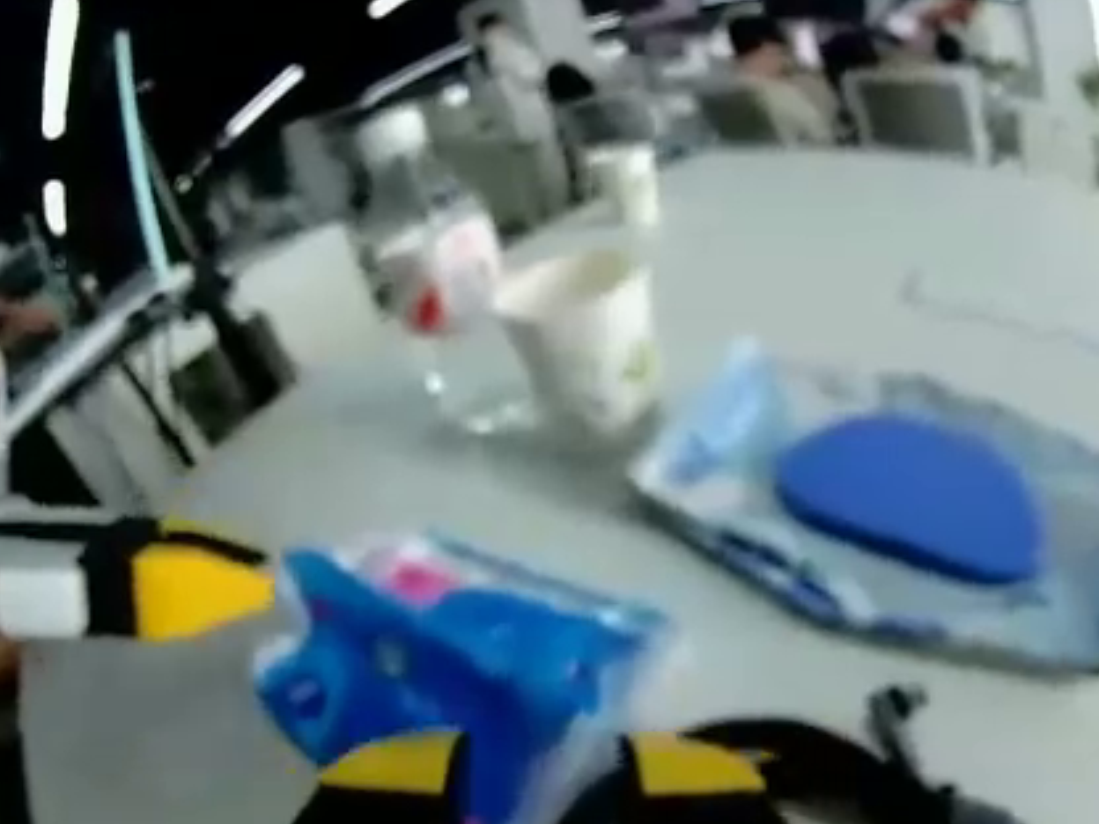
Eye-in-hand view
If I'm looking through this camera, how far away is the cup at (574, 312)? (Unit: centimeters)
Approx. 20.2 cm

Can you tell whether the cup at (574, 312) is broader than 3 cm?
Yes

